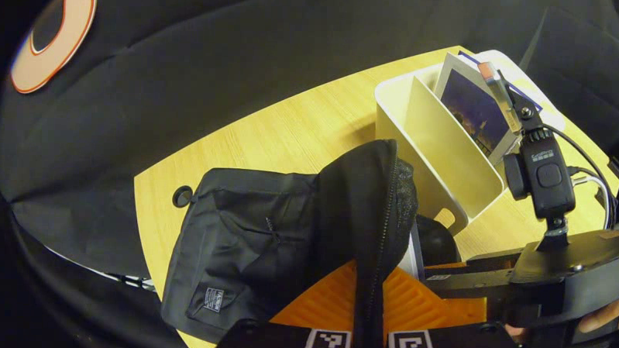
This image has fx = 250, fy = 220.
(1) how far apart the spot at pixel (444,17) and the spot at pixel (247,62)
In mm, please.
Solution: 522 mm
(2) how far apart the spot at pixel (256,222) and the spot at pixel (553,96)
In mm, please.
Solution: 1247 mm
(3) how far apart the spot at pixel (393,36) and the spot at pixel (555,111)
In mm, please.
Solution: 431 mm
